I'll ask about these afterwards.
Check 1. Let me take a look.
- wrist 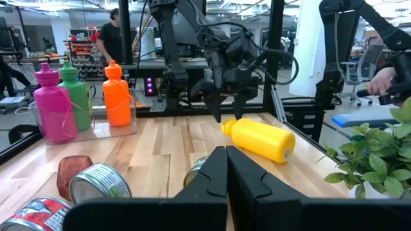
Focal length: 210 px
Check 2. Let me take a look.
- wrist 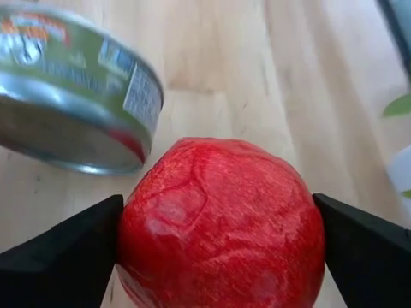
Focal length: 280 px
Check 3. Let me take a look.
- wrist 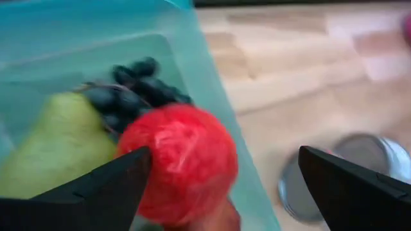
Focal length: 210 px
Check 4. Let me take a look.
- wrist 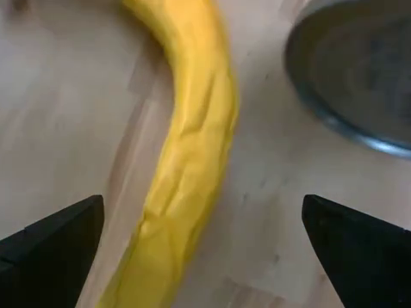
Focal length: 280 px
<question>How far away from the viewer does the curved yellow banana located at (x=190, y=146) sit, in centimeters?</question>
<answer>approximately 9.6 cm</answer>
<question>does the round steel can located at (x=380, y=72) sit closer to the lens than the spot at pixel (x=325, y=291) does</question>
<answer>yes</answer>
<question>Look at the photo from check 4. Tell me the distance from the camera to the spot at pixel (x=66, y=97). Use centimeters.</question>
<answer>approximately 12.4 cm</answer>
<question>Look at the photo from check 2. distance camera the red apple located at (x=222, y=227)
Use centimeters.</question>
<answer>approximately 7.7 cm</answer>
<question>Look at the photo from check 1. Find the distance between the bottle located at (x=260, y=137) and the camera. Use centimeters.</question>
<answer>approximately 46.2 cm</answer>
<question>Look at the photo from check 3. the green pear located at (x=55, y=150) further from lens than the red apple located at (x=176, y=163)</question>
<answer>yes</answer>
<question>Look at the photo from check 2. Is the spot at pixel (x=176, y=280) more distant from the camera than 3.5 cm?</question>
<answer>yes</answer>
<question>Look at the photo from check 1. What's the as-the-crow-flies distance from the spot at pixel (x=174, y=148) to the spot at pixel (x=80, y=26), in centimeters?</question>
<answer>approximately 433.3 cm</answer>
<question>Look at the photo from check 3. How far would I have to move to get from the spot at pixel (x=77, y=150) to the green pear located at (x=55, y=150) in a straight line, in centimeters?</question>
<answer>approximately 1.3 cm</answer>
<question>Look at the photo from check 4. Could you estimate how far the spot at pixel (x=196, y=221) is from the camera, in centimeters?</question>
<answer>approximately 9.6 cm</answer>
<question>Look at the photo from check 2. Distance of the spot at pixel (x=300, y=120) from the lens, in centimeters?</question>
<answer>approximately 21.9 cm</answer>
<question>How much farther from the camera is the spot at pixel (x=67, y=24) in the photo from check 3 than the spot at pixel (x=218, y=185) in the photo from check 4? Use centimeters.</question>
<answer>10.9 cm</answer>
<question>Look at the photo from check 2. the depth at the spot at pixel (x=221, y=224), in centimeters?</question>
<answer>approximately 7.7 cm</answer>
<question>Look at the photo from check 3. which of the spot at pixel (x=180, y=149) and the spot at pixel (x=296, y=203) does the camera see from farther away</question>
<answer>the spot at pixel (x=296, y=203)</answer>
